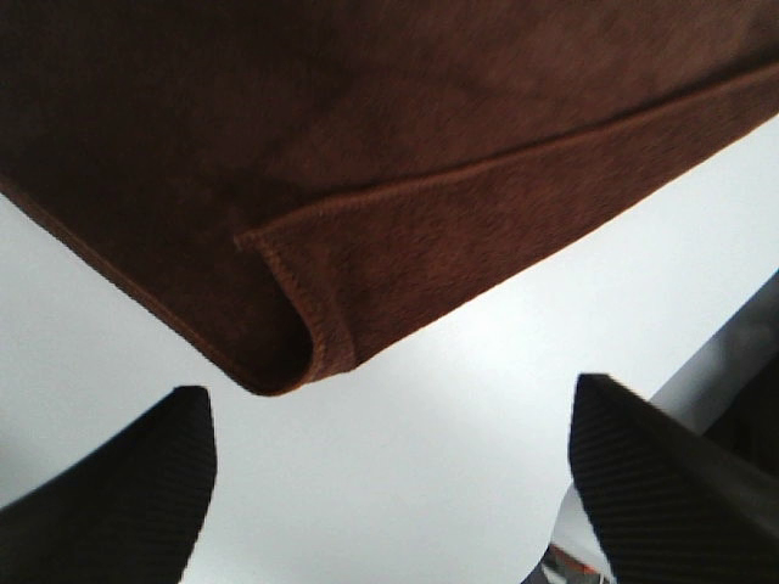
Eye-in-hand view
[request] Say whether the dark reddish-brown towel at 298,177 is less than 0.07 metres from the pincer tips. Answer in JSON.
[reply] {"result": false}
